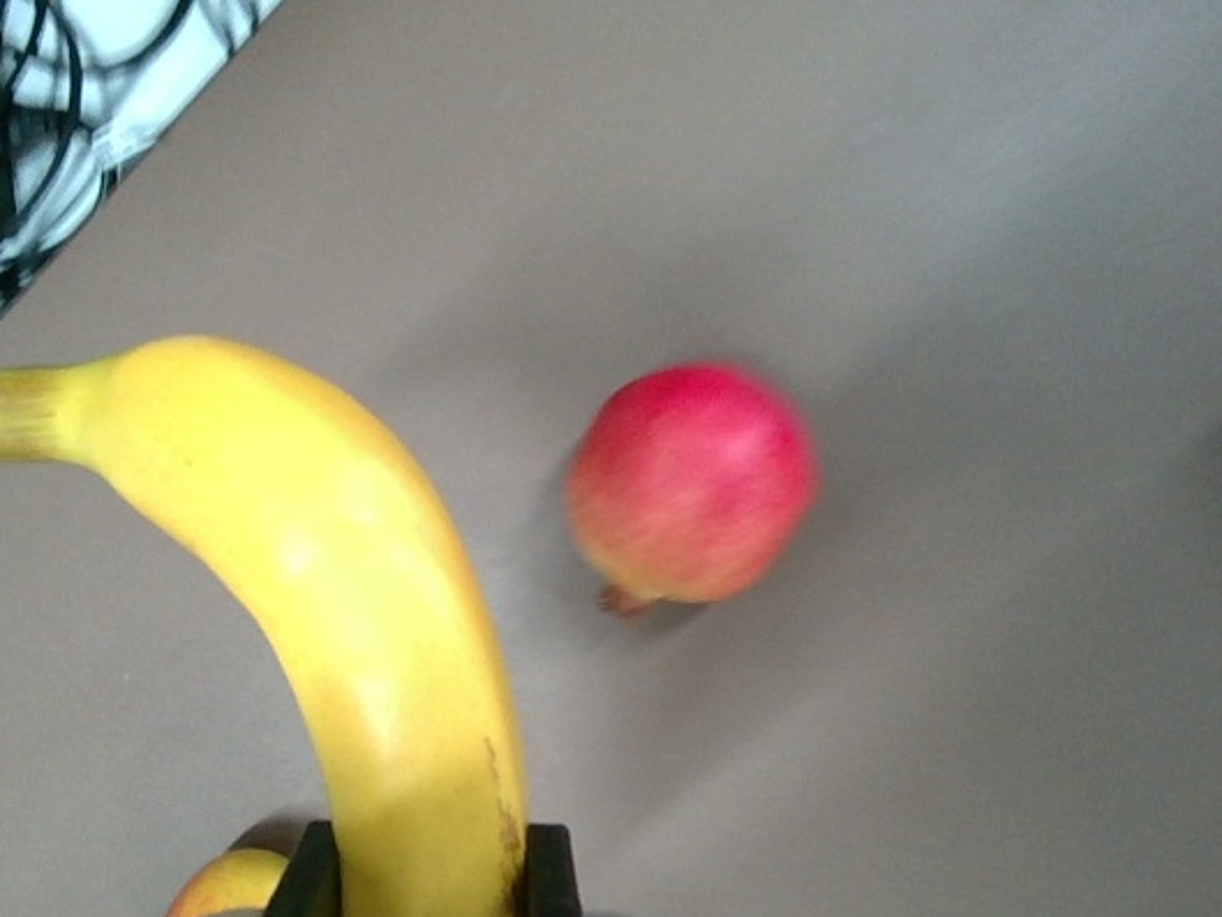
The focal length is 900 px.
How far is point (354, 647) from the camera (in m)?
0.134
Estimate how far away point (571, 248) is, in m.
0.329
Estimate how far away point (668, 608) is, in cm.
33.4
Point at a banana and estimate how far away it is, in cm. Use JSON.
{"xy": [255, 460], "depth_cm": 13.4}
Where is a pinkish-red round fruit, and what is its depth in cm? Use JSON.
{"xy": [691, 486], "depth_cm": 25.8}
